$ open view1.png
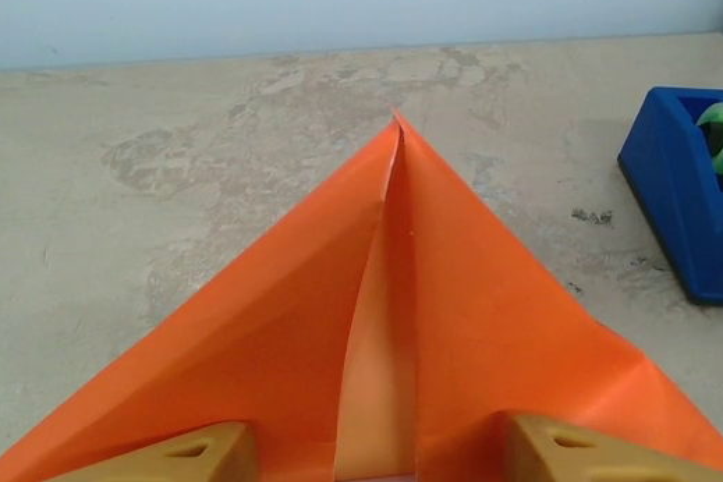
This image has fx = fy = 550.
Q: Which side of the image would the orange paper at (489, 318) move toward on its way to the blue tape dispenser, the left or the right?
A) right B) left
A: A
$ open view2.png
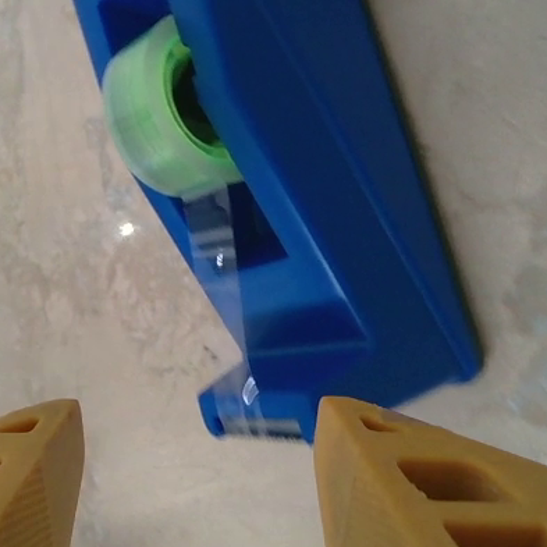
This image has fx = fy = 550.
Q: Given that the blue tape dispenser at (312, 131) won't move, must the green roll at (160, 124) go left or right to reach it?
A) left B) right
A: B
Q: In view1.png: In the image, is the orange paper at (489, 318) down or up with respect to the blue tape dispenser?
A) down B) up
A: A
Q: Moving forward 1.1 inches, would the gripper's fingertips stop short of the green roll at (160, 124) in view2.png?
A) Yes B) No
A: A
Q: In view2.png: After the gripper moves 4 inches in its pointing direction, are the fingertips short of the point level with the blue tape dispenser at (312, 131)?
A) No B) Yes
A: A
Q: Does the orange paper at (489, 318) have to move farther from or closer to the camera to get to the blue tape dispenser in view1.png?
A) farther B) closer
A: A
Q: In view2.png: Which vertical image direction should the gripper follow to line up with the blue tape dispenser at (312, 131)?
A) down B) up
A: B
